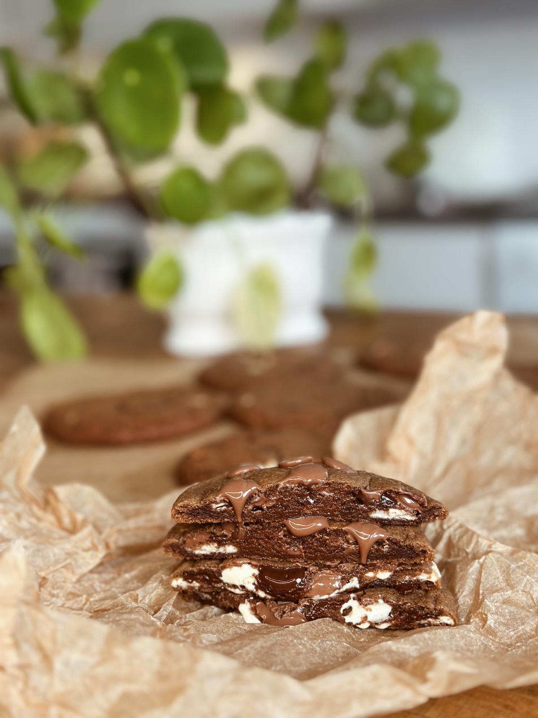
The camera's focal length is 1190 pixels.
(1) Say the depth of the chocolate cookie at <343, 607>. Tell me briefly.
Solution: Maybe 16.4 inches.
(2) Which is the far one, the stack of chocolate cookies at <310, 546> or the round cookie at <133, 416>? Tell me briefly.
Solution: The round cookie.
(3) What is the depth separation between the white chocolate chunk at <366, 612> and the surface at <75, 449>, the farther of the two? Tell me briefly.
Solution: Roughly 7.2 inches.
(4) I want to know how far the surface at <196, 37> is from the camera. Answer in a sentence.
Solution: I'd estimate 26.8 inches.
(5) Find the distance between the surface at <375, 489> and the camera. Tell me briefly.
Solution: Roughly 16.4 inches from the viewpoint.
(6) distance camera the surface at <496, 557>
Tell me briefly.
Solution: Estimated at 17.0 inches.
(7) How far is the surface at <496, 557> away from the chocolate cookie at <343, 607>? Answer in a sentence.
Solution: The distance is about 2.4 inches.
